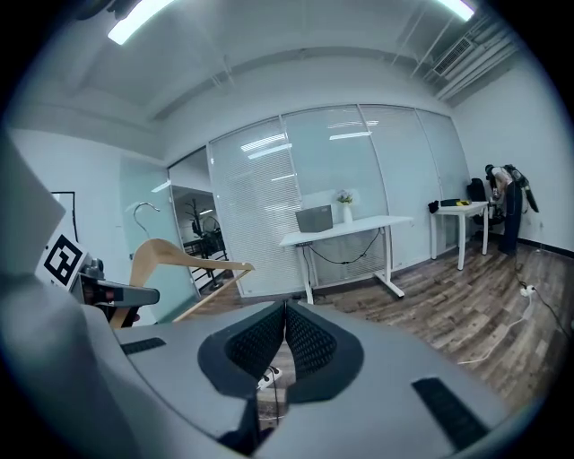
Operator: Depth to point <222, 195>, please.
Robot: 169cm or so.
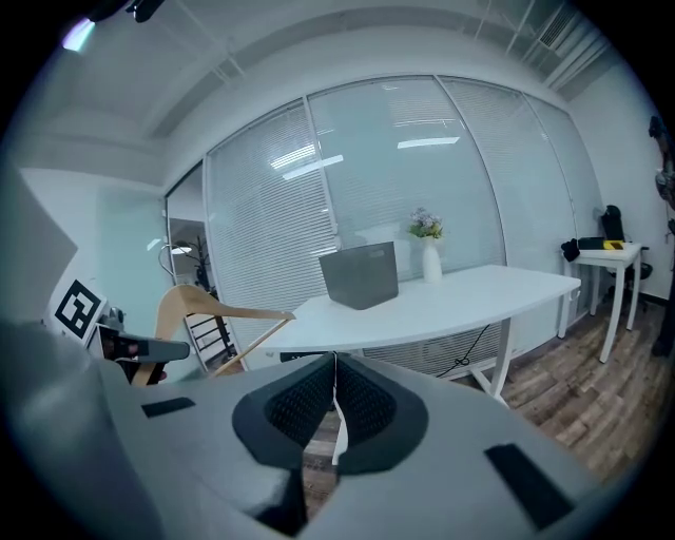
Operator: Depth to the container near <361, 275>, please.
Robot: 57cm or so.
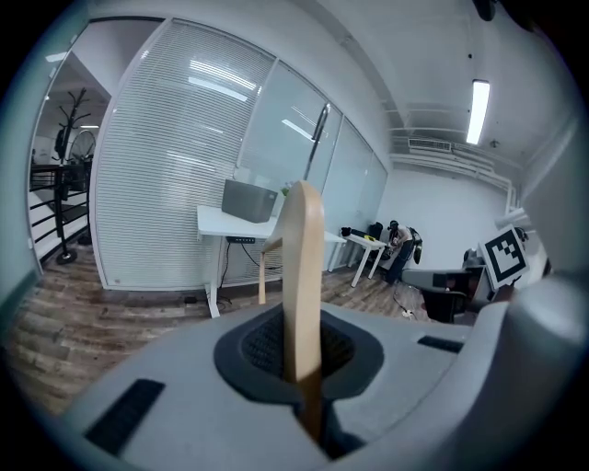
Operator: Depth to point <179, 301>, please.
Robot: 91cm or so.
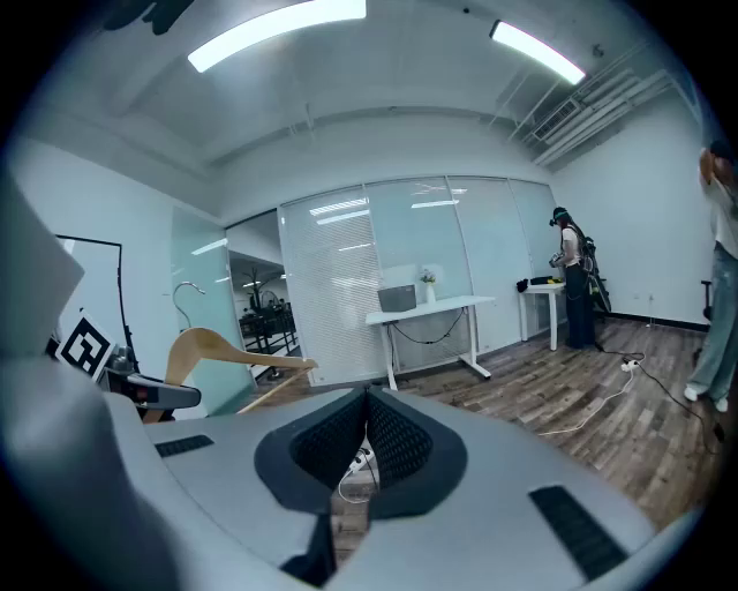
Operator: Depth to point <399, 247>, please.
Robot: 196cm or so.
